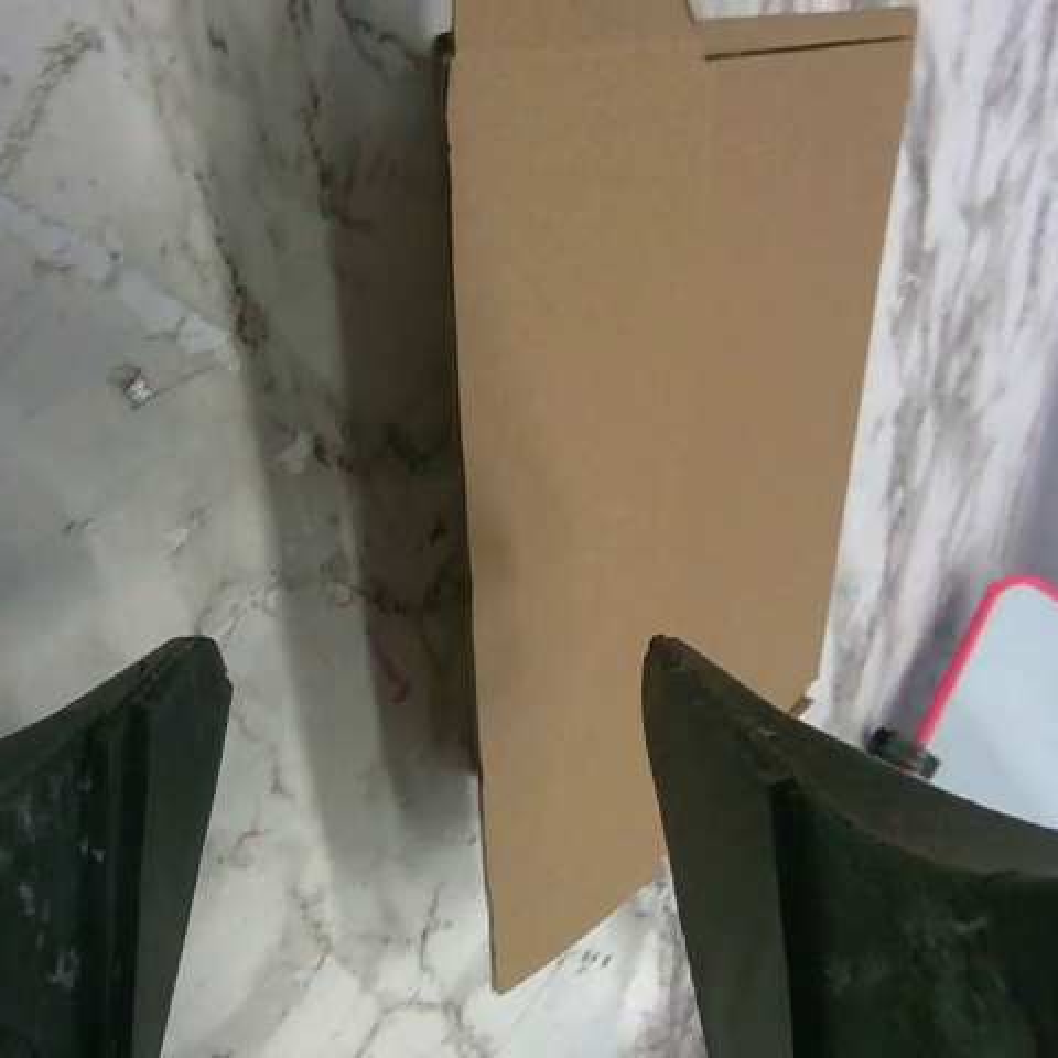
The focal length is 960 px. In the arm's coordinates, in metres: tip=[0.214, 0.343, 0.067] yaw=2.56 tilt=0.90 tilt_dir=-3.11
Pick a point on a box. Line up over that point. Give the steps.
Box: at (675, 144)
Going straight down, the gripper lands at: (242, 561)
Offset right in the picture ≈ 0.050 m
Offset up in the picture ≈ 0.073 m
Picture right, in the arm's axes = (cos(yaw), sin(yaw)) = (cos(2.56), sin(2.56)) = (-0.836, 0.549)
Picture up, in the arm's axes = (-sin(yaw), cos(yaw)) = (-0.549, -0.836)
Move = offset right × picture right + offset up × picture up = 0.050 × (-0.836, 0.549) + 0.073 × (-0.549, -0.836) = (-0.082, -0.034) m
Target = tip + move = (0.214, 0.343) + (-0.082, -0.034) = (0.132, 0.309) m
Length of the move = √((-0.082)² + (-0.034)²) = 0.089 m
Already lined up (within 0.02 m)? 0.089 ≥ 0.02, so no
